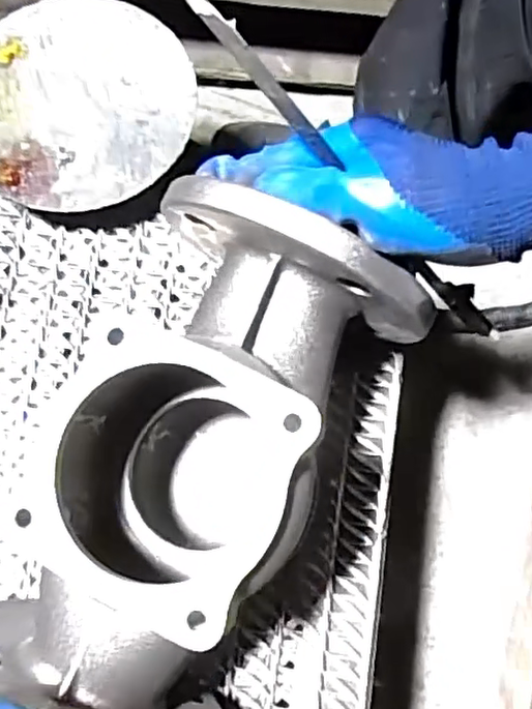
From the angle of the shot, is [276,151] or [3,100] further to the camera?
[3,100]

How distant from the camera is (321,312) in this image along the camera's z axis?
348mm

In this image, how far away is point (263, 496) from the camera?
302 mm

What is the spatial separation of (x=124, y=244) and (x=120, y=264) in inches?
0.60

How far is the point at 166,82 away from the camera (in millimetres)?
476

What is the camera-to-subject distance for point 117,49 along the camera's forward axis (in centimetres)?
48.3

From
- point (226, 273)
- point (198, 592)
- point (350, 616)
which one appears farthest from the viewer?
point (350, 616)

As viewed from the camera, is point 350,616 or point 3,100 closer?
point 350,616

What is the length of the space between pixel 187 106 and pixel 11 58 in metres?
0.130

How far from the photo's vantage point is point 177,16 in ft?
2.146

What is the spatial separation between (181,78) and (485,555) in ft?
1.622

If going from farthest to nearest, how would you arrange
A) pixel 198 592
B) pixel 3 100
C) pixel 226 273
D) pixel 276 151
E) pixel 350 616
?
1. pixel 3 100
2. pixel 350 616
3. pixel 226 273
4. pixel 276 151
5. pixel 198 592

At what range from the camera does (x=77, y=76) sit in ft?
1.573

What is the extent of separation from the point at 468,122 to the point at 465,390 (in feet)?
0.904

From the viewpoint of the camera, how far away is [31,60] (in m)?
0.483

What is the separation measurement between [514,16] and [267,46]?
15.11 inches

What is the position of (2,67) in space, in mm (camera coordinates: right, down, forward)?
(-185, -201, 480)

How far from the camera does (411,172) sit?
0.284m

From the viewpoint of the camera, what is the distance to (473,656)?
0.608 meters

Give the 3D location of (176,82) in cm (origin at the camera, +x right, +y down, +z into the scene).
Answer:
(-6.3, -19.1, 47.7)

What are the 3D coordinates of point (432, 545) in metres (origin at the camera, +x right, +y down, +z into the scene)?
(0.159, 0.184, 0.632)

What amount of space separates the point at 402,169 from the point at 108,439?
217mm

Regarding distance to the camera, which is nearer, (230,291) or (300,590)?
(230,291)
